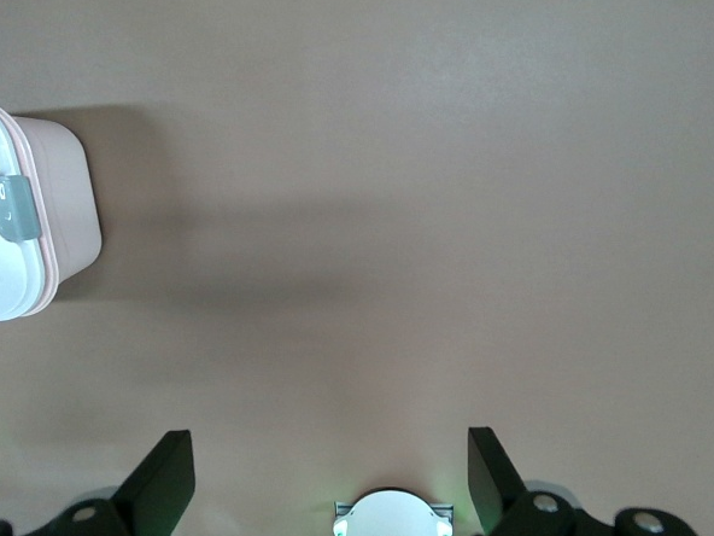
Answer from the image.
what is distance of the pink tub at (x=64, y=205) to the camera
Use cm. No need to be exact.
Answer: 54 cm or so.
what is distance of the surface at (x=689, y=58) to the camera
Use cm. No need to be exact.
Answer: 53 cm or so.
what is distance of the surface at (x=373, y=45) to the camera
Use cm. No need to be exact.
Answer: 55 cm or so.
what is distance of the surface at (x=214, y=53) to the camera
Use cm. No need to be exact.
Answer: 57 cm or so.
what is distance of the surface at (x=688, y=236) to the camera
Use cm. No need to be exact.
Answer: 58 cm or so.
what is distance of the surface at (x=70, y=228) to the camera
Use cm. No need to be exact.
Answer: 55 cm or so.
